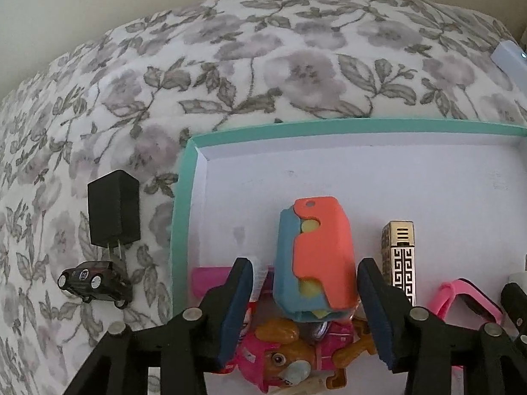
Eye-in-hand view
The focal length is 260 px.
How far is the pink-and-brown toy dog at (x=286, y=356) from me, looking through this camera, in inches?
Approx. 4.5 in
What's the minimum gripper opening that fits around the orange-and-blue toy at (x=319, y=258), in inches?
Approx. 1.6 in
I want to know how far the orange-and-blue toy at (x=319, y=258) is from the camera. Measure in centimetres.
Approx. 12.8 cm
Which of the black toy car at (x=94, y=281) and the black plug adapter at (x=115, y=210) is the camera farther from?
The black plug adapter
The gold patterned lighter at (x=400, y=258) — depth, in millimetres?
Approx. 141 mm
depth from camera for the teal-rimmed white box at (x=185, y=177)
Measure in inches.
Approx. 6.3 in
